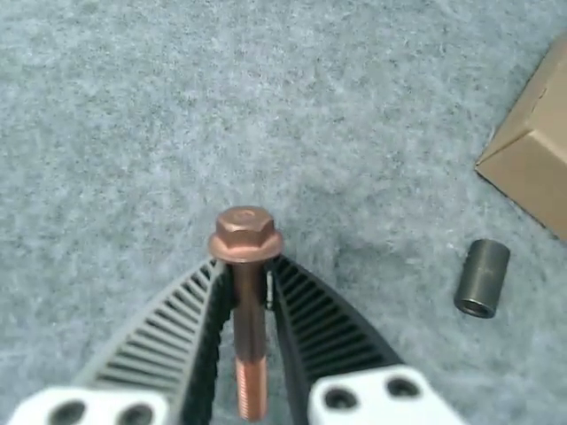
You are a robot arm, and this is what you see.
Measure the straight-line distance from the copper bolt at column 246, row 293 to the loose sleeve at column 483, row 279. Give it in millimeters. 125 mm
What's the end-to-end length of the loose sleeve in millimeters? 39 mm
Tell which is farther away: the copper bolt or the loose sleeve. the loose sleeve
